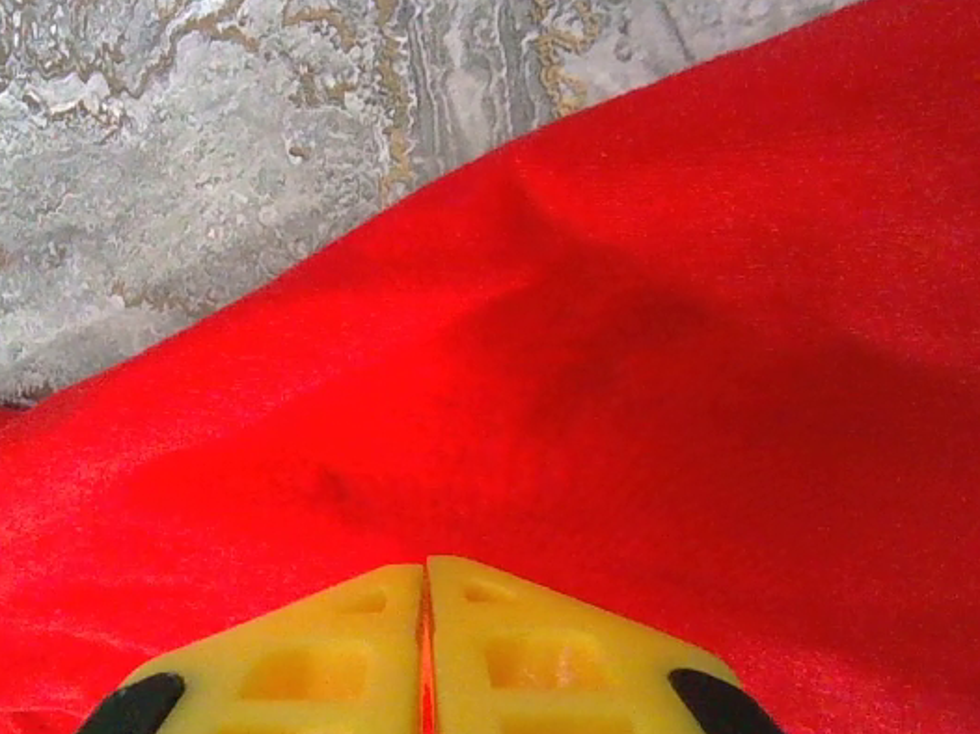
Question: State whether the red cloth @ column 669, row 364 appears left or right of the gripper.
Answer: Right

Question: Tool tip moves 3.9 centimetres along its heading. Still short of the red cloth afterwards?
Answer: No

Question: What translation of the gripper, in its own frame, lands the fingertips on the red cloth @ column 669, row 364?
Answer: Right by 3.3 centimetres; up by 2.5 centimetres; forward by 1.6 centimetres

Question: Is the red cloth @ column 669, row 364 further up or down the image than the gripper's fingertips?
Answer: Up

